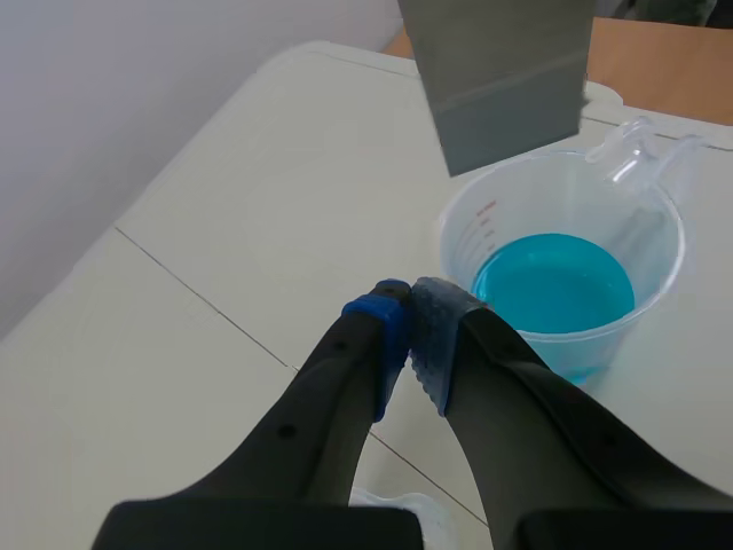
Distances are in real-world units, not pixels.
[INFO] pixel x=703, y=149 distance from pixel x=152, y=469: 0.40m
[INFO] nearest pick (pixel x=703, y=149, pixel x=164, y=94): Pixel x=703, y=149
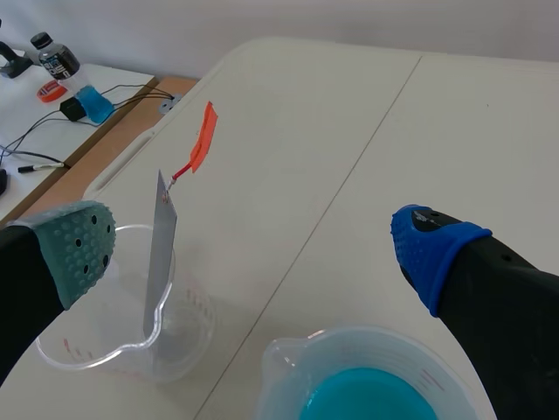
[INFO] pixel x=332, y=348 distance from pixel x=543, y=143: 0.26m
[INFO] nearest pick (pixel x=445, y=302, pixel x=44, y=382): Pixel x=445, y=302
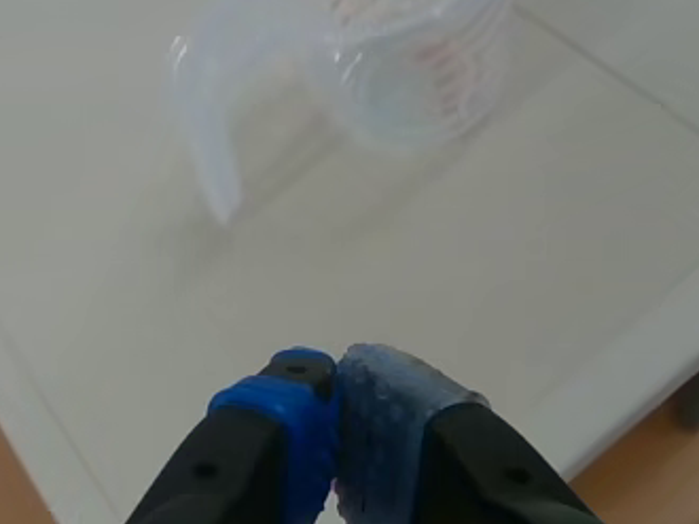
[INFO] pixel x=392, y=15 distance from pixel x=162, y=28: 0.11m
[INFO] nearest pick (pixel x=200, y=51, pixel x=162, y=28): Pixel x=200, y=51
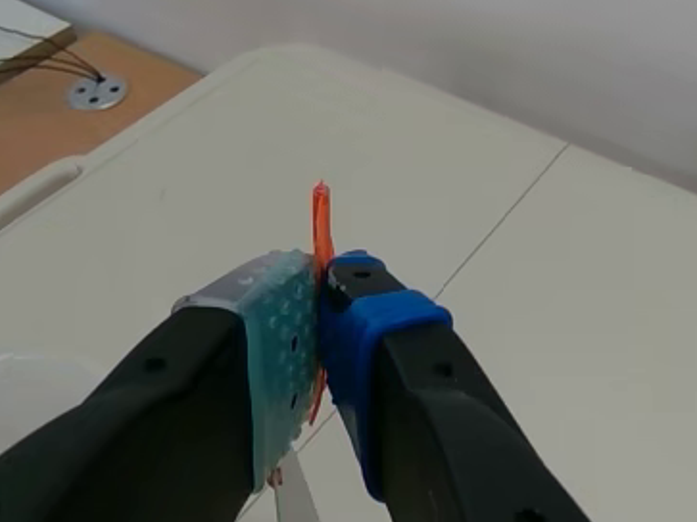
[INFO] pixel x=335, y=329 distance from pixel x=623, y=430: 0.30m
[INFO] nearest pick (pixel x=623, y=430, pixel x=148, y=135): Pixel x=623, y=430
